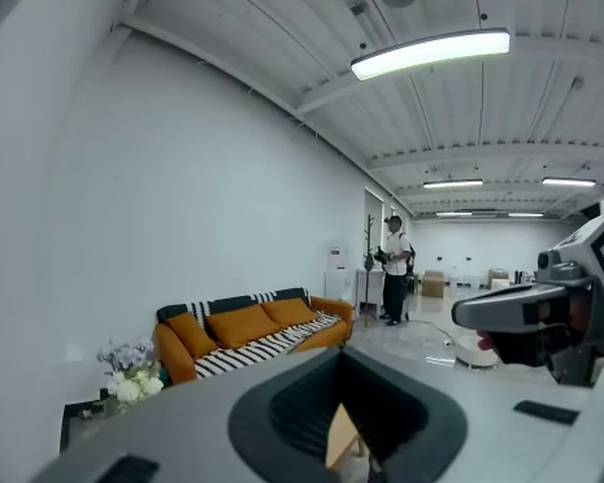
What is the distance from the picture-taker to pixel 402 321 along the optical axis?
8.904 ft

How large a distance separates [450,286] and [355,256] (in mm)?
3159

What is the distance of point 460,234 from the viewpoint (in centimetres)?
417.0

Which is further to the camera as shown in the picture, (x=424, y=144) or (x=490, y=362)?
(x=424, y=144)

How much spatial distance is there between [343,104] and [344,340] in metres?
2.771

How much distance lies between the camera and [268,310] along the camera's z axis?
1754 millimetres

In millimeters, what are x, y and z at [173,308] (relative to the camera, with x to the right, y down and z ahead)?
(-955, 469, 1303)

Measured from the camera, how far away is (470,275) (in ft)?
12.480

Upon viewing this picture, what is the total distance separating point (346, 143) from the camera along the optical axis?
9.226ft

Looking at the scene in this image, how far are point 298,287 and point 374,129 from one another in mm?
2399

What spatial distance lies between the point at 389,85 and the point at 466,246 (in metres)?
4.516

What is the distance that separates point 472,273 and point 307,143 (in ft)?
16.022

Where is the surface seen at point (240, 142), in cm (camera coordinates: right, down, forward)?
(-59.3, -93.3, 176.3)

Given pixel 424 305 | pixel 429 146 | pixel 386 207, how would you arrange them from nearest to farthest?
pixel 429 146
pixel 424 305
pixel 386 207

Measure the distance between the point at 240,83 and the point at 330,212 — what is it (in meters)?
1.933

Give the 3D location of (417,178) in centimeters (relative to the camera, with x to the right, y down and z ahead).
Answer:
(252.5, -146.0, 380.8)

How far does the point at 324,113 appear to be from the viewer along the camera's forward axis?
7.509ft

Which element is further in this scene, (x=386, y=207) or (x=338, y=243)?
(x=386, y=207)

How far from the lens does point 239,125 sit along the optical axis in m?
1.739

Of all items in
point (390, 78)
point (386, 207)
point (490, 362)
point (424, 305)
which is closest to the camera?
point (490, 362)

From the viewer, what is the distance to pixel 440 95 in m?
1.520

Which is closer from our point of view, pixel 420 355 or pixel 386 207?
pixel 420 355

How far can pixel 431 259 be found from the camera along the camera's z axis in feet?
15.111
